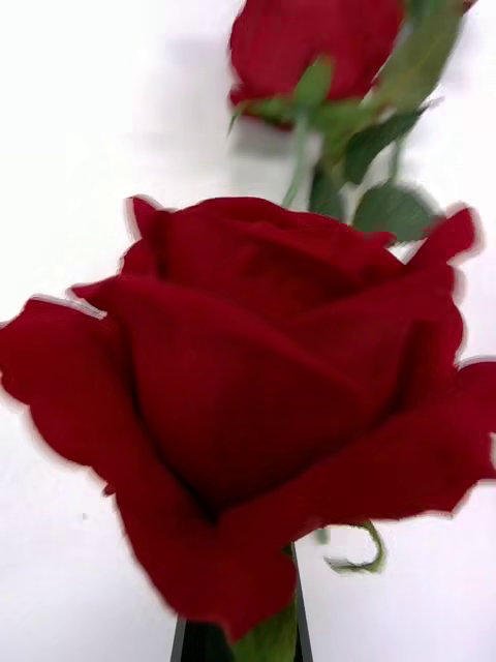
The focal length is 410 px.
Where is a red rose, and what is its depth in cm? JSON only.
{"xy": [266, 47], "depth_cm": 18.5}
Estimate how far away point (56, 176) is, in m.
0.209
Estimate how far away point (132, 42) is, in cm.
22.2
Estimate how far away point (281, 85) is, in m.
0.197
